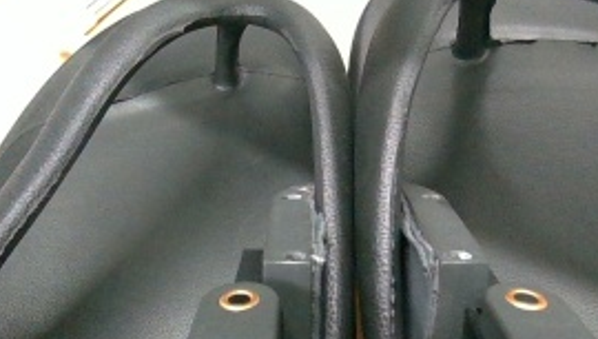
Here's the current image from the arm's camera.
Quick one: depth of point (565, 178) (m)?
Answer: 0.163 m
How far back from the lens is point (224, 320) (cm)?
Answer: 6.6 cm
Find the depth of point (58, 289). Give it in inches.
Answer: 6.6 in
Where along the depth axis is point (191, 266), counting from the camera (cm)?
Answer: 16.9 cm
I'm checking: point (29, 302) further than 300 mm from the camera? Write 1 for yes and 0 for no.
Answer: 0
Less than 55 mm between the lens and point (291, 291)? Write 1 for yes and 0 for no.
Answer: 0
